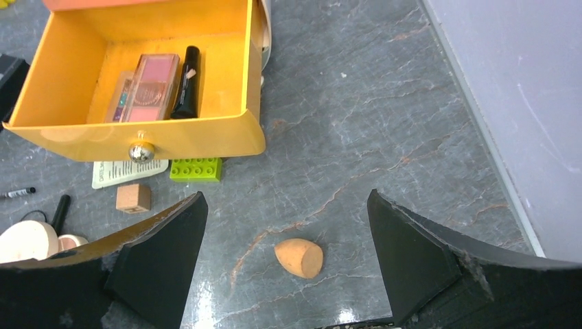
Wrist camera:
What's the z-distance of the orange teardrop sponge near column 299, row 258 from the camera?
Somewhere near 31.4 cm.
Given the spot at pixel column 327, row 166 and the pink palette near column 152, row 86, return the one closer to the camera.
the pink palette near column 152, row 86
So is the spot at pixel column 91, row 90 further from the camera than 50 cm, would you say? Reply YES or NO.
NO
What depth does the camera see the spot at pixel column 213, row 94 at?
Looks like 33.5 cm.
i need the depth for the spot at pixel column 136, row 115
The depth is 31.4 cm.
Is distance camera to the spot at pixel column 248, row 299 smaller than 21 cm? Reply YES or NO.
NO
